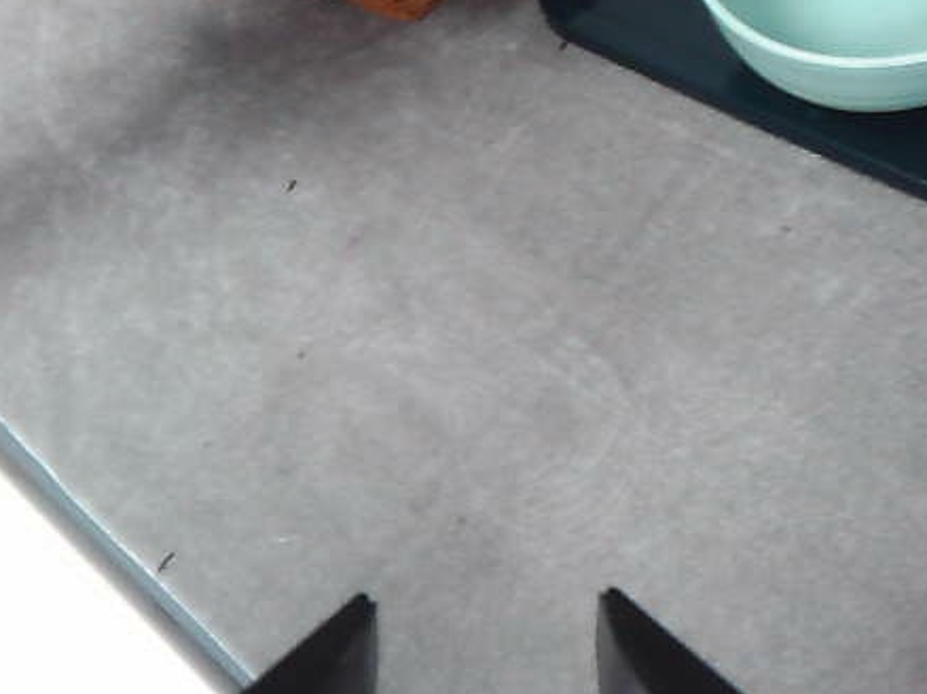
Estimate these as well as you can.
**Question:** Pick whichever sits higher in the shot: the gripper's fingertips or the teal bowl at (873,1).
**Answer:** In the shot, the teal bowl at (873,1) appears higher than the gripper's fingertips.

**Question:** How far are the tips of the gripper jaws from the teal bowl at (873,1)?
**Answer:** Distance from the fingertips to the teal bowl: 29.0 centimeters.

